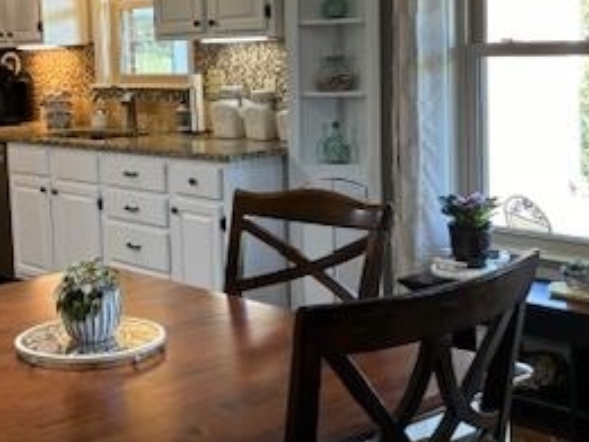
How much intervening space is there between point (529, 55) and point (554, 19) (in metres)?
0.16

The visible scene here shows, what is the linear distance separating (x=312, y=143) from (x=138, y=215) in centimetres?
92

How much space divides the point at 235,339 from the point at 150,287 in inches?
19.6

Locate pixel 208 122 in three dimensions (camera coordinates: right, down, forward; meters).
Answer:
(-0.44, -0.50, 5.30)

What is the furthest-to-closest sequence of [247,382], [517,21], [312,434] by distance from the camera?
[517,21] > [247,382] > [312,434]

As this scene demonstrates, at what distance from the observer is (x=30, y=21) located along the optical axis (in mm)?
5847

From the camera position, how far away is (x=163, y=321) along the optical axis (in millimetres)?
2298

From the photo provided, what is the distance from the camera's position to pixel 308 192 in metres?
2.62

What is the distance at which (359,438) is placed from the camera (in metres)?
1.67

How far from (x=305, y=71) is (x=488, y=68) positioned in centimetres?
74

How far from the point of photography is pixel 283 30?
4.48 metres

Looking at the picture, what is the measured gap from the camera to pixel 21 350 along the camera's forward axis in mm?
2034

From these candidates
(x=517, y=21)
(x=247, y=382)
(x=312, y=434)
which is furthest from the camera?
(x=517, y=21)

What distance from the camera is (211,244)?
4540 mm

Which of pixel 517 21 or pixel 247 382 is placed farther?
pixel 517 21

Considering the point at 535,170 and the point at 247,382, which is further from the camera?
the point at 535,170

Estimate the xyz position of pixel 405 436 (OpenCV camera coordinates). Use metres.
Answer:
(0.15, 0.31, 1.56)

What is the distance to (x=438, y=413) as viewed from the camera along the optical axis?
1.81 metres

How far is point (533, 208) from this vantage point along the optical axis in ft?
13.9

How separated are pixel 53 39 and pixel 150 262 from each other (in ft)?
5.70

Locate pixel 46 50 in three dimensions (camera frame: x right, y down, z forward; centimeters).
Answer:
(-155, -106, 636)

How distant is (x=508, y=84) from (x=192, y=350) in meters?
2.52
